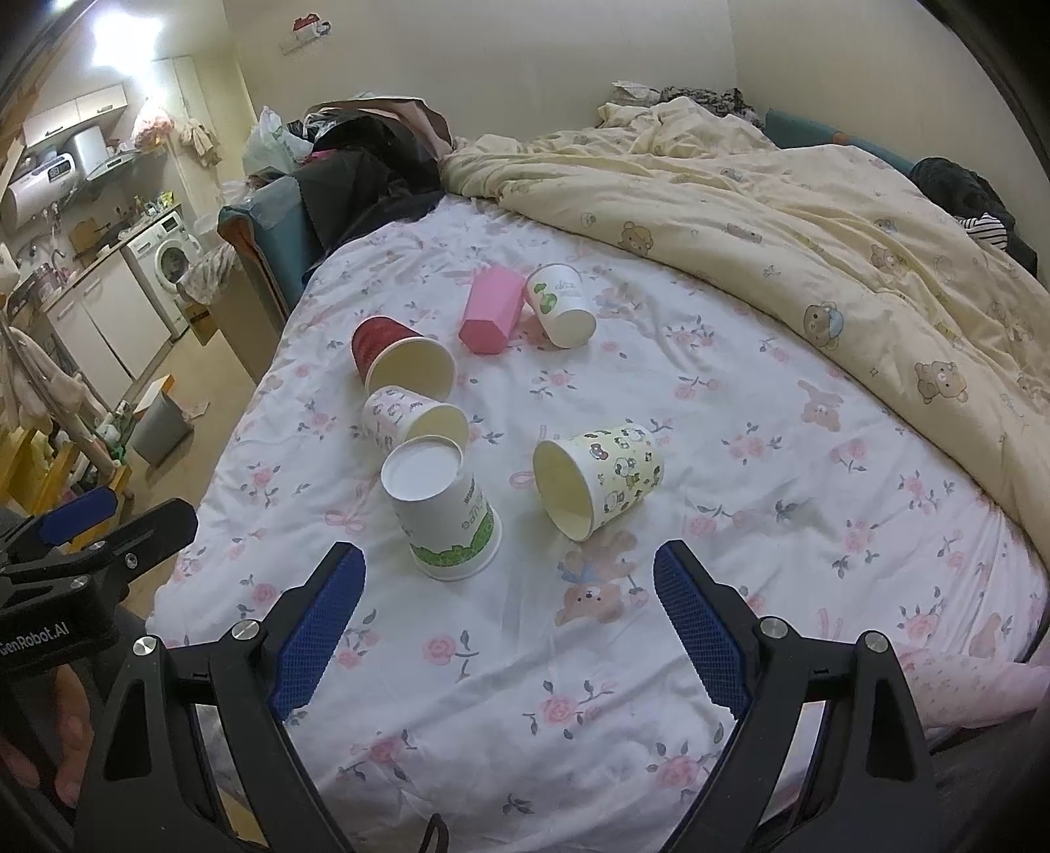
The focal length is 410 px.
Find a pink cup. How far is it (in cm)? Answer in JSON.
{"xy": [493, 312], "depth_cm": 40.6}
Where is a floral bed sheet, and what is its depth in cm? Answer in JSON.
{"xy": [590, 656], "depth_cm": 21.0}
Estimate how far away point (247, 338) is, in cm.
87.6
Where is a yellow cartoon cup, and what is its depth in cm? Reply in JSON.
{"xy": [601, 482], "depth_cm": 23.6}
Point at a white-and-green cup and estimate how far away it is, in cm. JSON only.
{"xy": [443, 512], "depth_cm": 23.2}
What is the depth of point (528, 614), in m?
0.240
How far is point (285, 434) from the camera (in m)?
0.378
